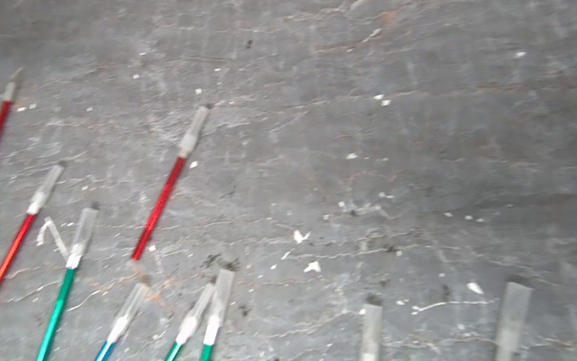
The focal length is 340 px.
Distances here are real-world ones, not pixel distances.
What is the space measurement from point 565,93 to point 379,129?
13.6 cm

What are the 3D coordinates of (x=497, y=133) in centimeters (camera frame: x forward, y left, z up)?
(28.5, -15.7, 3.4)

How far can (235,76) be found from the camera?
319 mm

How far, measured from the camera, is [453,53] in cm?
30.5

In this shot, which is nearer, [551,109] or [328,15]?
[551,109]

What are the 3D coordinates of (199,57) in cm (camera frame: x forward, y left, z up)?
(32.8, 9.0, 11.3)

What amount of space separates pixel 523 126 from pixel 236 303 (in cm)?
25.4

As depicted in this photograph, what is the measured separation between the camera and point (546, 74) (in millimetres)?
294

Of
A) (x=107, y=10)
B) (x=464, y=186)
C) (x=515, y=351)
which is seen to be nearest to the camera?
(x=515, y=351)

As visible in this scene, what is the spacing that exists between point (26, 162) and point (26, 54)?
126mm

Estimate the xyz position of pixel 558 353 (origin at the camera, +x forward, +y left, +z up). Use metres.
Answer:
(0.245, -0.172, -0.105)

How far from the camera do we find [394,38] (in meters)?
0.314

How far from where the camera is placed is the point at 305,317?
0.260 metres

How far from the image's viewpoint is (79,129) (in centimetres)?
32.1

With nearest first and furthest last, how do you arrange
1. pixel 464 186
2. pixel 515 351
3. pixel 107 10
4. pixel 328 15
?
pixel 515 351
pixel 464 186
pixel 328 15
pixel 107 10

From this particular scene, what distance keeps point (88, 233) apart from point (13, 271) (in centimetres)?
8.6

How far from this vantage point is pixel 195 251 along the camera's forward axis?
280 mm

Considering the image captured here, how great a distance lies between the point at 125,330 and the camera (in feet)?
0.872

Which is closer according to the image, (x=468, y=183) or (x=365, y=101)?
(x=468, y=183)

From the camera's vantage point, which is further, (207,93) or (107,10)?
(107,10)

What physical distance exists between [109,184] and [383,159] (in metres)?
0.246

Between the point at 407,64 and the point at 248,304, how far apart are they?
0.230 m

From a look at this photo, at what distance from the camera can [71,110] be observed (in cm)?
32.7
